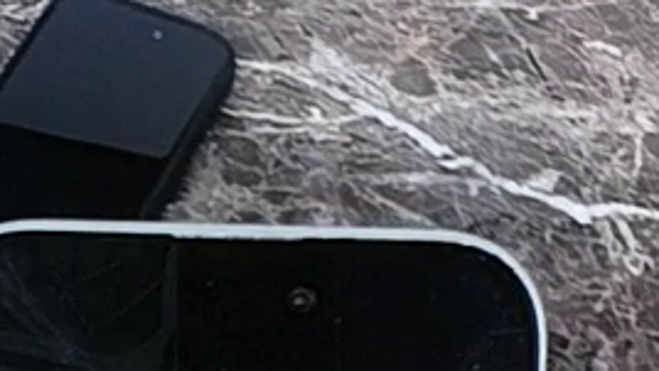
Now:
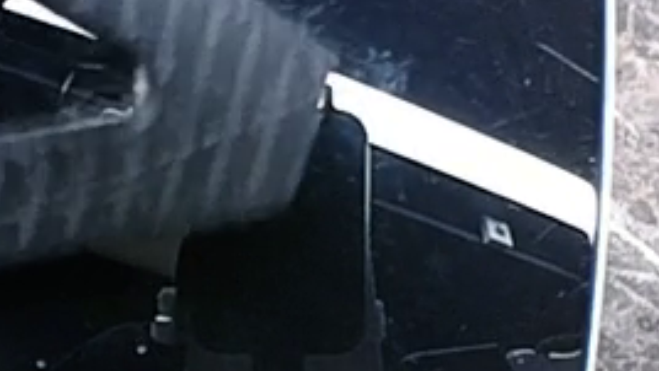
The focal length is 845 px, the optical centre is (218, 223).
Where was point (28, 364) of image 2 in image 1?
moved
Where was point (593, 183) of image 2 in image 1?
moved
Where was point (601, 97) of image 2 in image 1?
moved
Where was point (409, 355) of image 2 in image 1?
moved
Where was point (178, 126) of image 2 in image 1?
moved
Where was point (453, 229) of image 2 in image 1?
moved
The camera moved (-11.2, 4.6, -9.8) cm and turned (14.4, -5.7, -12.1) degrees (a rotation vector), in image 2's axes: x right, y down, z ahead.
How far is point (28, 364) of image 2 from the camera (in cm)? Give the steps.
Same point in image 1: it moved, so can't triangulate
Estimated depth ~ 8.5 cm
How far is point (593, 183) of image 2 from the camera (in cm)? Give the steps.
Same point in image 1: it moved, so can't triangulate
Estimated depth ~ 8.7 cm
